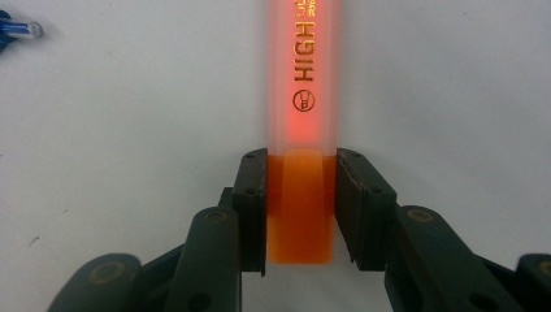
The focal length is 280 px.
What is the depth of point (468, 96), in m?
0.11
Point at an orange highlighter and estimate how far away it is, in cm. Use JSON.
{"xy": [303, 20], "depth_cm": 7.9}
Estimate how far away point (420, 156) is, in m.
0.11
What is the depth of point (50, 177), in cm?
11.4
